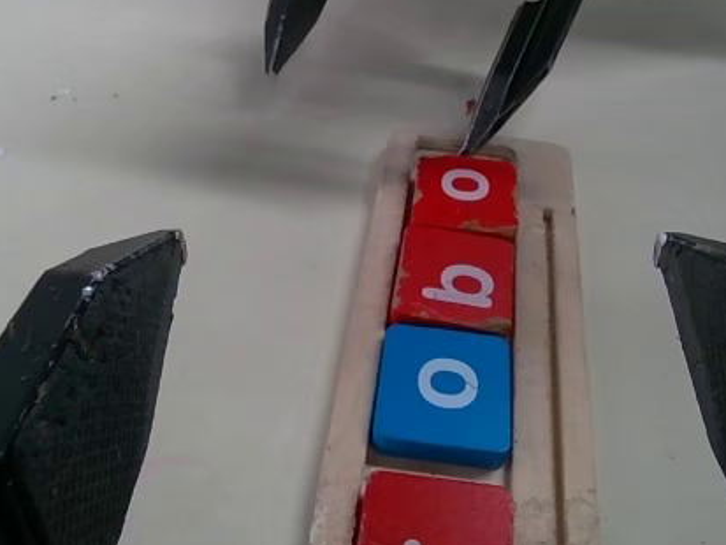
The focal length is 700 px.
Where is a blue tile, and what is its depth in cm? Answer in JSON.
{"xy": [442, 405], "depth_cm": 15.8}
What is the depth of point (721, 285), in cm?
8.6
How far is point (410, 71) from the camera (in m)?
0.268
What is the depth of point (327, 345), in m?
0.182
